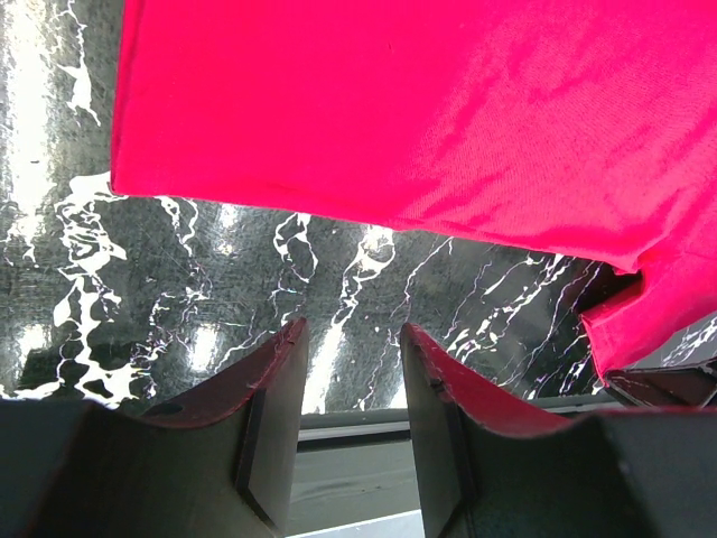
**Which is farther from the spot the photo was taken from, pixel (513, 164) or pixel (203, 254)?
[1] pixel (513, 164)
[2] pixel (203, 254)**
1

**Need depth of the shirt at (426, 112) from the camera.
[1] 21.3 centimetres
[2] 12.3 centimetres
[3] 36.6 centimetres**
1

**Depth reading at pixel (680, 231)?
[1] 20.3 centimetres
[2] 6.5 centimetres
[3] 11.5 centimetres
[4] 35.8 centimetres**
4

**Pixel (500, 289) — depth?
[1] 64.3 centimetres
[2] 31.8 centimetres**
2

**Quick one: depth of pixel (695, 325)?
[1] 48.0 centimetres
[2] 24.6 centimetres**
1

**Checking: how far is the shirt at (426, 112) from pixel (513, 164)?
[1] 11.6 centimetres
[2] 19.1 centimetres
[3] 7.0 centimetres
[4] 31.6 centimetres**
3

